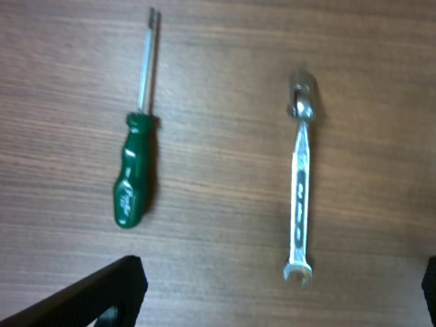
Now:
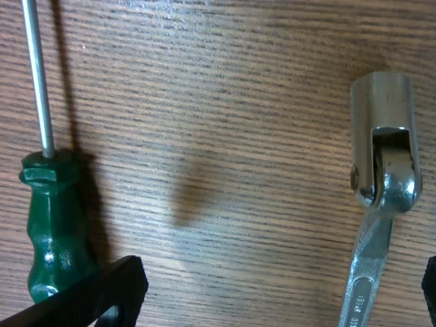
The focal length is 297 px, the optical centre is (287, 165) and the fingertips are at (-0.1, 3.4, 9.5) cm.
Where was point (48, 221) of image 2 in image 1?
[133, 147]
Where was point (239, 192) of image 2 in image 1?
[234, 137]
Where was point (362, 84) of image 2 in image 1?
[290, 75]
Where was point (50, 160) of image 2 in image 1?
[141, 114]
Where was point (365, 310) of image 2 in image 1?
[304, 196]
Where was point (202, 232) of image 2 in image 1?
[212, 164]
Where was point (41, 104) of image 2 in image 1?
[142, 88]
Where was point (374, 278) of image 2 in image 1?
[305, 170]
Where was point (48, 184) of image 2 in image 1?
[138, 125]
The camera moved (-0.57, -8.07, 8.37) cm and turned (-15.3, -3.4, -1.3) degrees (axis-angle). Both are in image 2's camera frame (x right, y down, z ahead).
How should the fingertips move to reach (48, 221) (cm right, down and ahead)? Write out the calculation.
In image 1: (133, 147)
Lens distortion: small
Corrected for the turn = (133, 147) rotated by (15.3, 3.4, 1.3) degrees = (148, 62)
Disparity in y = 62 - 221 = -159 px
Pixels from centre = 62 - 165 = -103 px
Depth = (focal length * move down - pixels from centre * move ahead) / disparity = (297 * (-8.07) - (-103) * 8.37) / (-159) = (-2396.79 - (-862.11)) / (-159) = -1534.68 / (-159) = 9.7 cm
Right of the camera = (x - centre x) * depth / focal length = (48 - 287) * 9.7 / 297 = -7.8 cm
Down from the camera = (y - centre y) * depth / focal length = (221 - 165) * 9.7 / 297 = 1.8 cm
Offset = (right, down, depth) - fingertips = (-7.8, 1.8, 9.7) - (-0.1, 3.4, 9.5) = (-7.7, -1.6, 0.2) cm
Between the fingers? no
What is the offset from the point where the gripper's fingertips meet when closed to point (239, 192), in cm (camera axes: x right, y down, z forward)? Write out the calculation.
In image 1: (234, 137)
Lens distortion: small
Corrected for the turn = (234, 137) rotated by (15.3, 3.4, 1.3) degrees = (251, 52)
Disparity in y = 52 - 192 = -140 px
Pixels from centre = 52 - 165 = -113 px
Depth = (focal length * move down - pixels from centre * move ahead) / disparity = (297 * (-8.07) - (-113) * 8.37) / (-140) = (-2396.79 - (-945.81)) / (-140) = -1450.98 / (-140) = 10.4 cm
Right of the camera = (x - centre x) * depth / focal length = (239 - 287) * 10.4 / 297 = -1.7 cm
Down from the camera = (y - centre y) * depth / focal length = (192 - 165) * 10.4 / 297 = 0.9 cm
Offset = (right, down, depth) - fingertips = (-1.7, 0.9, 10.4) - (-0.1, 3.4, 9.5) = (-1.6, -2.5, 0.9) cm
Between the fingers? no
